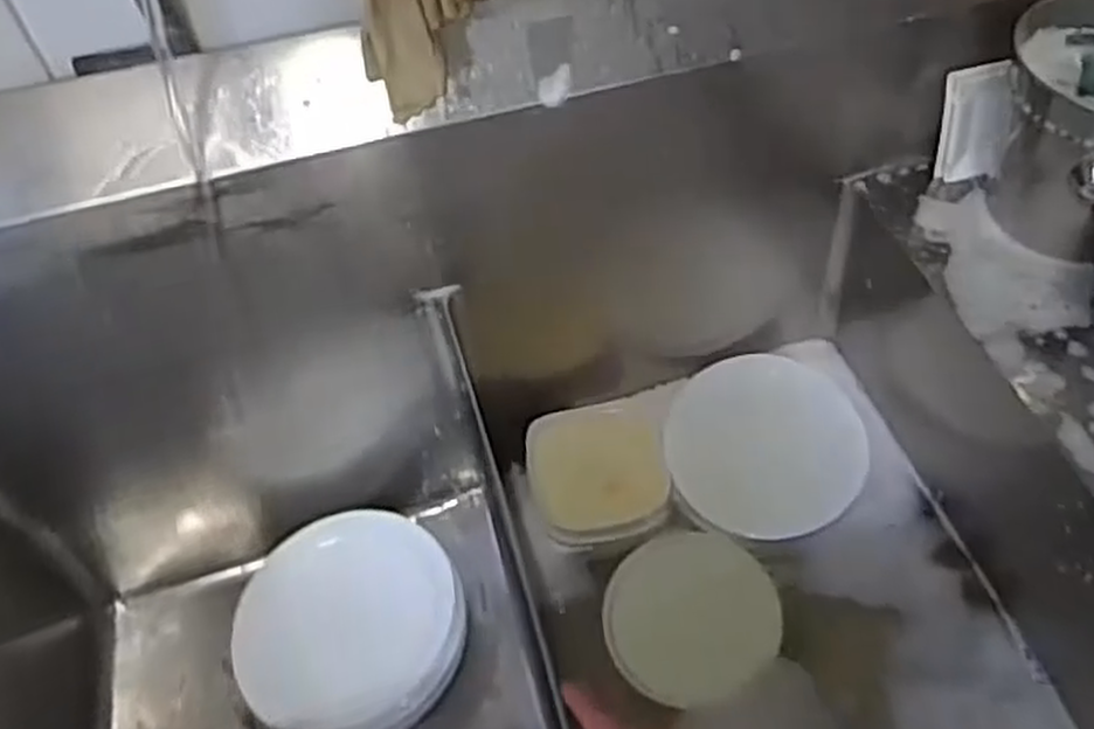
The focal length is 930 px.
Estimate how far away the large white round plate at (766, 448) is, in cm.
105.6
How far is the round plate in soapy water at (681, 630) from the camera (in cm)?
95.8
